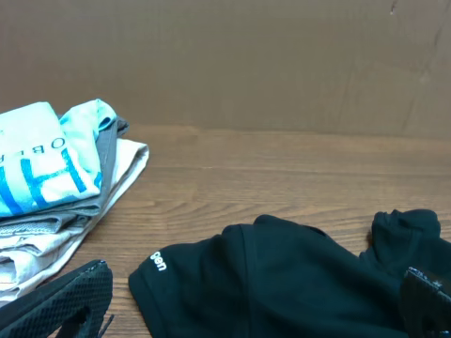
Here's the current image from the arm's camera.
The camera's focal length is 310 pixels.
[request] With the gripper camera fixed, should the white logo at x=156, y=256 be shifted right or left to centre it horizontally?
[reply] Right
[request] Which vertical direction in the image leads the gripper away from the black cloth at x=267, y=281?
[reply] Up
[request] Which way along the image's horizontal axis does the white logo at x=156, y=256 need to go to meet the black cloth at x=267, y=281? Reply with left or right.
[reply] Right
[request] If the gripper moves 9 centimetres straight forward, do its fingertips undershoot the position level with the white logo at x=156, y=256? True or false?
[reply] True
